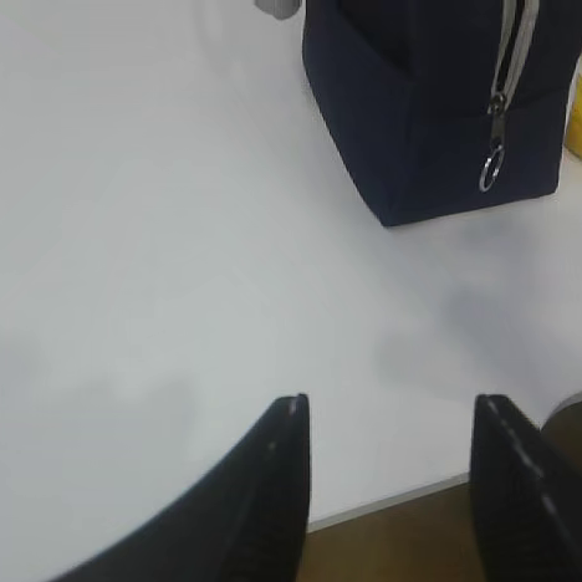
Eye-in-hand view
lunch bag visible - Y
